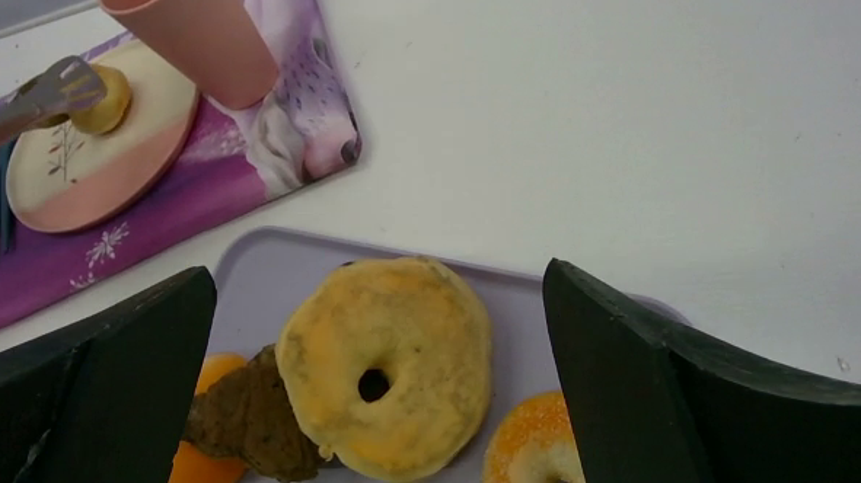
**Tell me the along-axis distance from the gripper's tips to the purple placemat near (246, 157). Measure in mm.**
Approx. 226 mm.

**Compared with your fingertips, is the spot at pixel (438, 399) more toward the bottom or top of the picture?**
Bottom.

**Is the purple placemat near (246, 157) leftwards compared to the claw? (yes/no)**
yes

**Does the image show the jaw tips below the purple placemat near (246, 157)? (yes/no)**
Yes.

